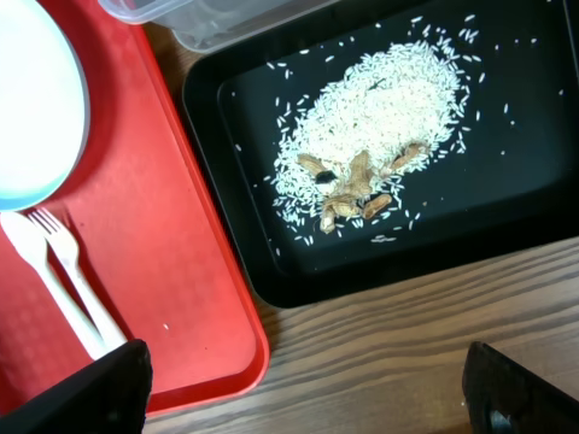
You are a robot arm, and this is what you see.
fingertips to the pale utensil at pixel (x=27, y=240) along approach axis (inches) ... 9.0
fingertips to the black tray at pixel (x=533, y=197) along approach axis (inches) ... 7.6
the pale utensil at pixel (x=27, y=240) horizontal offset from tool tip (inches; use signs: + is right) ... -9.8
the black tray horizontal side vs hand ... right
